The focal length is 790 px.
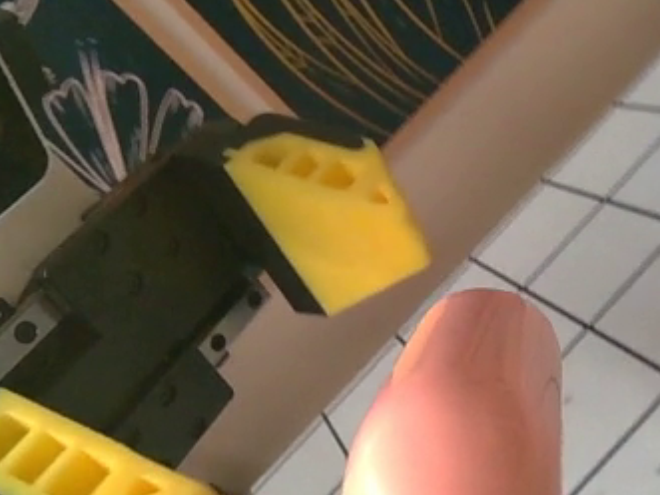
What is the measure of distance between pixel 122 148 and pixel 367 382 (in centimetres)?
29.7

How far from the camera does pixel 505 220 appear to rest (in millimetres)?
735

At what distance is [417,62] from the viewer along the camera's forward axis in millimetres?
765

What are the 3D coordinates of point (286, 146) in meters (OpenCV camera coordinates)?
(-0.011, -0.026, 0.215)

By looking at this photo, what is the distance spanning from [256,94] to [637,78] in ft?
1.18

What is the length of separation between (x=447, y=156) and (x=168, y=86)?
270 millimetres

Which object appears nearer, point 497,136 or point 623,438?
point 623,438

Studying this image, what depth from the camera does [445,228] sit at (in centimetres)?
79.9

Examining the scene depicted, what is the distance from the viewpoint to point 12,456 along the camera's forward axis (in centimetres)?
16.5

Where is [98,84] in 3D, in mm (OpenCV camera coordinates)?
(-192, -135, 703)

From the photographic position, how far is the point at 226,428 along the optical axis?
0.79 metres

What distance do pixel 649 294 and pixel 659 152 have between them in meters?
0.16

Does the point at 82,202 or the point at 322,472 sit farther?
the point at 322,472

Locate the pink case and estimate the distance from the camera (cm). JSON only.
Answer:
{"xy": [455, 468], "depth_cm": 6.8}

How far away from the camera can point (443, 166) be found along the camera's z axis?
2.586 feet

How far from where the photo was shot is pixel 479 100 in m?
0.78

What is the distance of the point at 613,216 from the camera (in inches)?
23.96

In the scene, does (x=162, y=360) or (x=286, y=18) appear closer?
(x=162, y=360)
